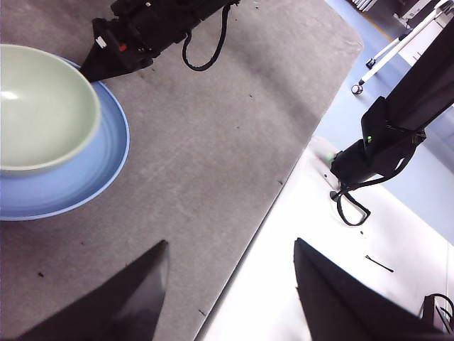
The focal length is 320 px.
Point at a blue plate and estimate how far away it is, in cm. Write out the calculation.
Location: (54, 192)
Opposite edges: (13, 220), (122, 112)
Size in the image = sqrt((122 - 13)^2 + (220 - 112)^2) = 153 px
True size: about 16.1 cm
Distance from the camera = focal length * true size / size in the image = 320 * 16.1 / 153 = 33.7 cm
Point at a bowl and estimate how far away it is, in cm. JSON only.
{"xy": [50, 108], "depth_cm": 35.0}
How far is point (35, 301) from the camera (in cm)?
27.8
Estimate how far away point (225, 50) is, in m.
0.572
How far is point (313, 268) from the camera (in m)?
0.096
